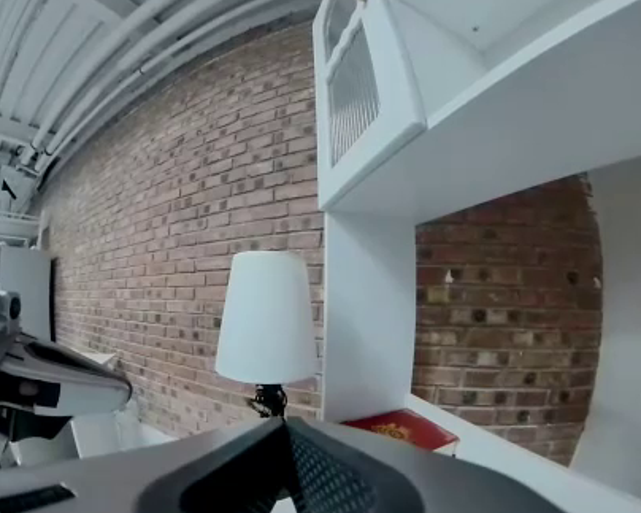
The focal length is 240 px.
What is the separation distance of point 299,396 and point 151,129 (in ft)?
5.331

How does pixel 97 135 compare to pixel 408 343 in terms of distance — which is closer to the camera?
pixel 408 343

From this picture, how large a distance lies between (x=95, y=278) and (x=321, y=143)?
1.612 metres

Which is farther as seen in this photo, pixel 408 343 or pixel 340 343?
pixel 408 343

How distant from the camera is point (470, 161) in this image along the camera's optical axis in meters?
0.303

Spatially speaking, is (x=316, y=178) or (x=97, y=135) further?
(x=97, y=135)

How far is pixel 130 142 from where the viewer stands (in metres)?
1.243

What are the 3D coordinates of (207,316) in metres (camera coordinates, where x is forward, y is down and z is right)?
(0.857, 0.229, -0.447)

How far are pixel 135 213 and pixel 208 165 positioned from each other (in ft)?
1.789

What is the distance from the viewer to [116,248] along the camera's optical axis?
1119 mm

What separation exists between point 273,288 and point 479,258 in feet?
2.007

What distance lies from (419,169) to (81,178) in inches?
97.11

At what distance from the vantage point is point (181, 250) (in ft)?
3.107

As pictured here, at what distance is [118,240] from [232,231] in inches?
33.79

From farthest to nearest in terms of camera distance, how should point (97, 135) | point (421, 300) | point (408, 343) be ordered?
point (97, 135), point (421, 300), point (408, 343)

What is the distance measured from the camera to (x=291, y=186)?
0.841 meters

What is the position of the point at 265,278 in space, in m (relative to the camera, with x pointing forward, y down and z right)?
(0.305, 0.028, -0.071)

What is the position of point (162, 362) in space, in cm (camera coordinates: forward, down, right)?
(89.5, 47.5, -73.4)

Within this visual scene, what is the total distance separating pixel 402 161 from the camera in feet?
1.067

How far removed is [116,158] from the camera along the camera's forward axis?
1.277 metres

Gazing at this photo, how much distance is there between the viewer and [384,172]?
0.360 metres

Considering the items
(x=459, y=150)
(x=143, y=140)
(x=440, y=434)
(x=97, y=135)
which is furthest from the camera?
(x=97, y=135)

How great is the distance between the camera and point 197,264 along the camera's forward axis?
2.982ft
